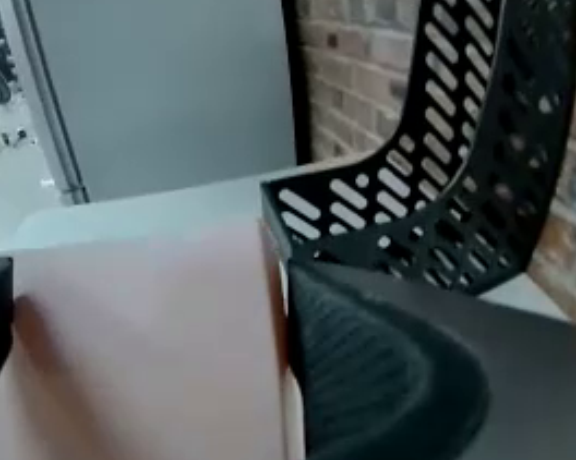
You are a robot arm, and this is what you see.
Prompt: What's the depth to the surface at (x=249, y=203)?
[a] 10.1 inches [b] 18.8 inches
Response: b

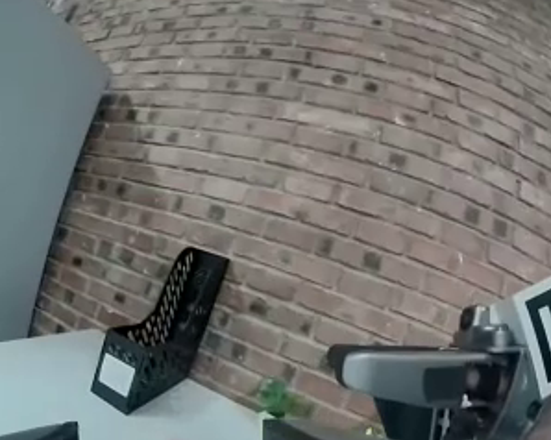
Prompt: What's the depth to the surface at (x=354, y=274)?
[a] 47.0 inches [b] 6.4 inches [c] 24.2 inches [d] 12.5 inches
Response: c

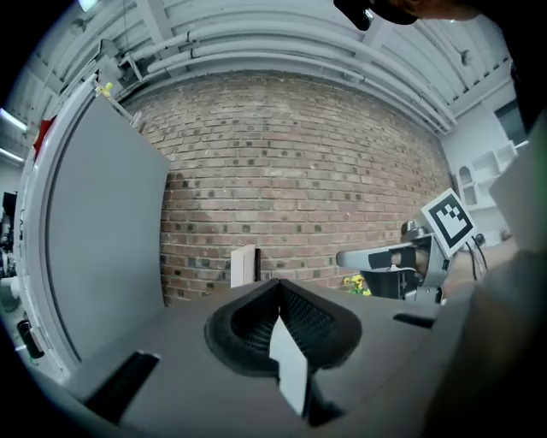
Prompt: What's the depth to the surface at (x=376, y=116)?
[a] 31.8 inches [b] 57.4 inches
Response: a

